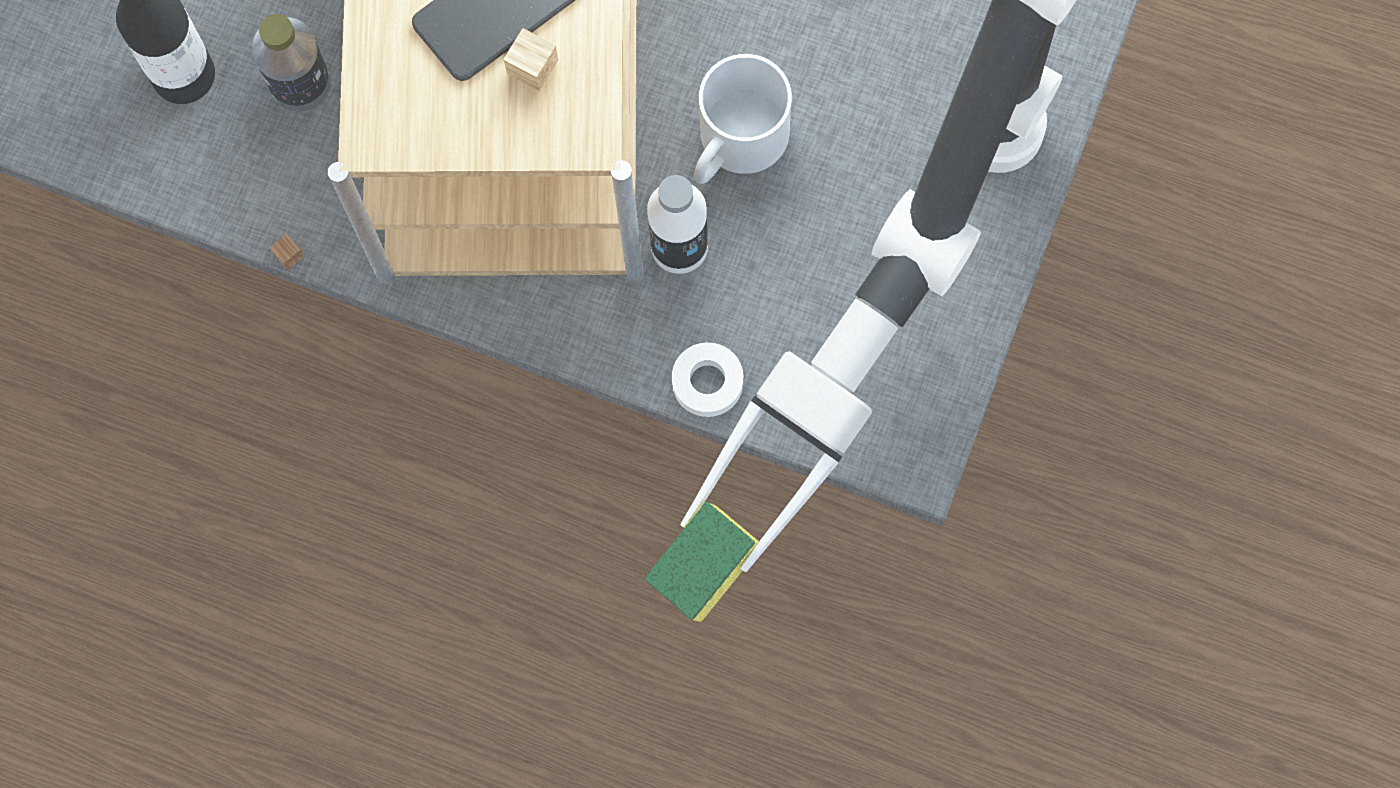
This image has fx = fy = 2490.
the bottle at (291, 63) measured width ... 0.2 ft.
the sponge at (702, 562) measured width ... 0.2 ft.
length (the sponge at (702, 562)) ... 0.3 ft.
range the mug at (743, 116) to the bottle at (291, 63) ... 1.4 ft.
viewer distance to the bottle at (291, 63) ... 7.3 ft.
